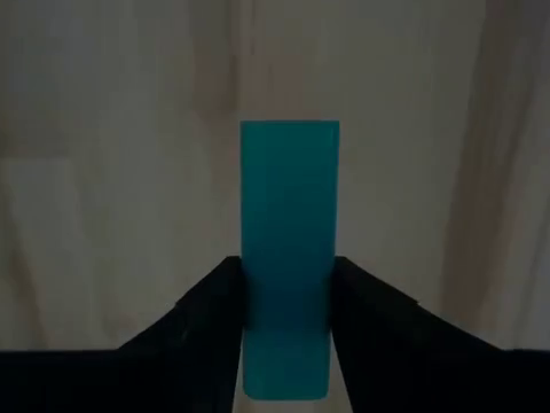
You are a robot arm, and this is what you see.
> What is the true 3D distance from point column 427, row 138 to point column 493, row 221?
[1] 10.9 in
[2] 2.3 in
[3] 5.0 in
2
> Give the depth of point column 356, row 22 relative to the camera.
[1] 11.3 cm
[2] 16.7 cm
2
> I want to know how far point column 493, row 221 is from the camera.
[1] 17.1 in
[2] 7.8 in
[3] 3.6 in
2
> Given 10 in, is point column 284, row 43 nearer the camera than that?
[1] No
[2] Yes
2
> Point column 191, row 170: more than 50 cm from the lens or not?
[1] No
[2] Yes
1
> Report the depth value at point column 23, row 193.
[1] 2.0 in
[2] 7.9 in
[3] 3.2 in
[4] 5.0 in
2
